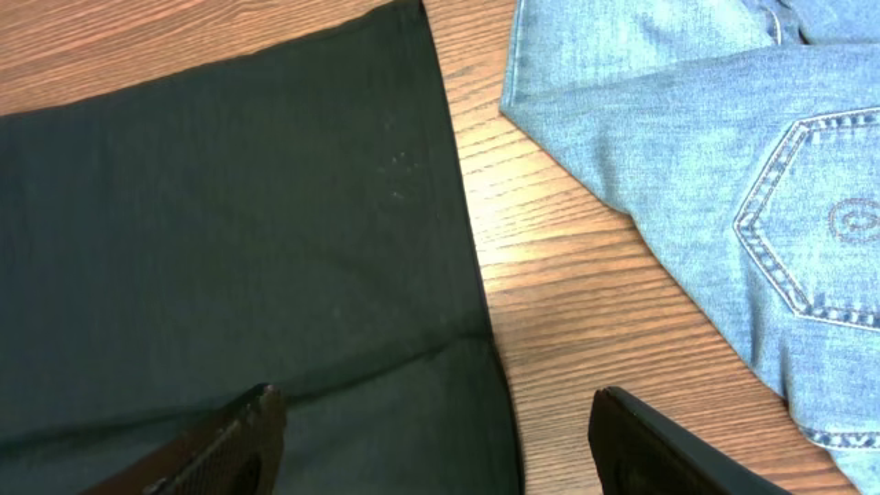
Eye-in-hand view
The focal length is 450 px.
Is the gap between the fingertips and the jeans seen at x=697, y=102 smaller than 40 cm?
Yes
Is the gap between the fingertips and the black garment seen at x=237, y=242 smaller than 50 cm?
Yes
